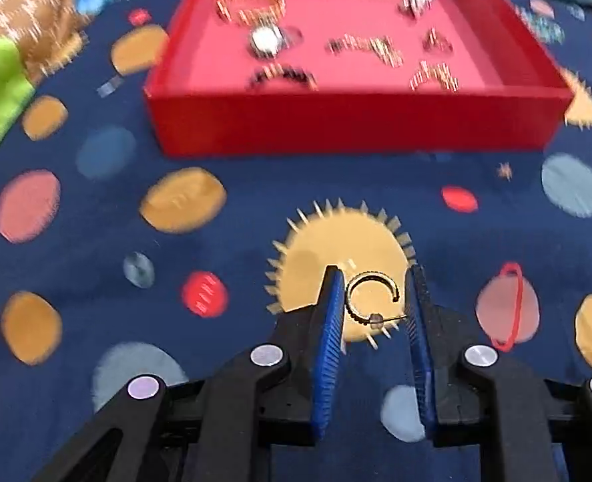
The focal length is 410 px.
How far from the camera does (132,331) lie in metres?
0.18

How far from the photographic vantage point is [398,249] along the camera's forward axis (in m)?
0.19

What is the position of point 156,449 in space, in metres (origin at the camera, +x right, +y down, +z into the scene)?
(-0.027, 0.040, 0.067)

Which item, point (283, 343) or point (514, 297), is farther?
point (514, 297)

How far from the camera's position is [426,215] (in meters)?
0.20

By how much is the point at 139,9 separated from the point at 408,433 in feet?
1.27

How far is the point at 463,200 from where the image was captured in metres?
0.21

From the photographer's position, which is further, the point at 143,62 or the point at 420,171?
the point at 143,62

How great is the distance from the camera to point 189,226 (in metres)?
0.21

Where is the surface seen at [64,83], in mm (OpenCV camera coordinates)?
(-189, -111, 271)

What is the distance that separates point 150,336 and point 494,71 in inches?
11.57

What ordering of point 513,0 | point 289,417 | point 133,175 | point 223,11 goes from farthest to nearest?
1. point 513,0
2. point 223,11
3. point 133,175
4. point 289,417

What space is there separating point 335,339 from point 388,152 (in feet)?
0.50

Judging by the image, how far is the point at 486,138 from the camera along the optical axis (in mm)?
218

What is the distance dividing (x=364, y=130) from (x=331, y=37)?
0.412ft

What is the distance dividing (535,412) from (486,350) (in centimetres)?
2.0

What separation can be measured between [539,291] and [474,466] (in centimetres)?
9.6

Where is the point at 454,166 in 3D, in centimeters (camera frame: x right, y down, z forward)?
(9.2, -4.3, 22.4)

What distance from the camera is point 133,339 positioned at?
0.18 metres

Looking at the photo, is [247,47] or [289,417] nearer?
[289,417]

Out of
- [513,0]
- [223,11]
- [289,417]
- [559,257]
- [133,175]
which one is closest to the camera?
[289,417]

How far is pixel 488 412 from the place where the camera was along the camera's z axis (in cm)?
6.7

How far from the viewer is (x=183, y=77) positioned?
248 mm
